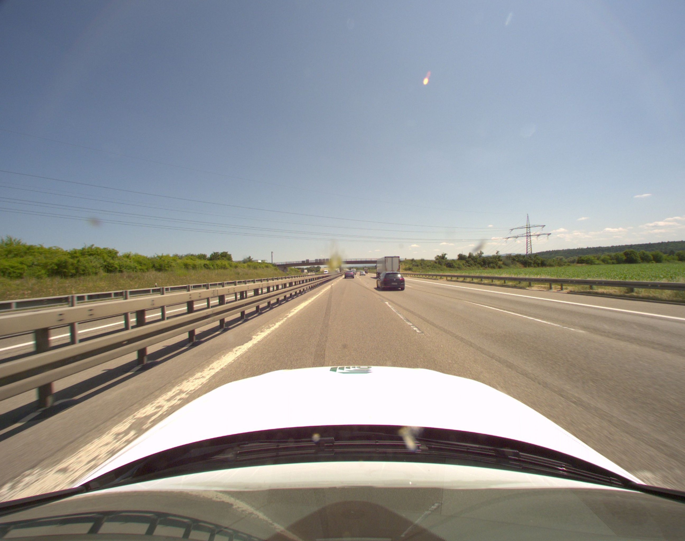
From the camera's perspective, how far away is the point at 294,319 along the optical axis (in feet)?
26.8

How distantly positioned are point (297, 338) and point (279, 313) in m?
3.74

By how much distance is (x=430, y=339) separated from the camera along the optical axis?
547cm

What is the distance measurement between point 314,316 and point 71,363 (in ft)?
20.2

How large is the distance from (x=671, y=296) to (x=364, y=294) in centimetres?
1338

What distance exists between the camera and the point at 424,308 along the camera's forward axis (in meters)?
9.92

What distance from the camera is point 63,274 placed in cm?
2721

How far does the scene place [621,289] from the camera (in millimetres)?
12541

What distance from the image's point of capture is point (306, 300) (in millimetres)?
13406

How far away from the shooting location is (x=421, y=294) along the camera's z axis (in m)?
15.4

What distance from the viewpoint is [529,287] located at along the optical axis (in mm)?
18559

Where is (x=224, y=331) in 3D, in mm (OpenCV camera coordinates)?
(-3208, 1612, 6696)

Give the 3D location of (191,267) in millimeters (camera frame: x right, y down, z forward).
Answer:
(-31069, -187, 51088)

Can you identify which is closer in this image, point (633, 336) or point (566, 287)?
point (633, 336)

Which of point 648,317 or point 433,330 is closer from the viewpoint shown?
point 433,330

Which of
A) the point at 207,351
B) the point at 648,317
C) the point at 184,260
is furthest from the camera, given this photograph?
the point at 184,260

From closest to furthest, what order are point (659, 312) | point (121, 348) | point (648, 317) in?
1. point (121, 348)
2. point (648, 317)
3. point (659, 312)

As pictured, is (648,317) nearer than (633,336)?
No

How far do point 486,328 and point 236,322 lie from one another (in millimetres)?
7097

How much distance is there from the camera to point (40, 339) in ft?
9.77

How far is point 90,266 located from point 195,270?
21904mm

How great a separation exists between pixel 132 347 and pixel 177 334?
91 centimetres

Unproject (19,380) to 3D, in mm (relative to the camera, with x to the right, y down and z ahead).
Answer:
(-3093, 1036, 2419)
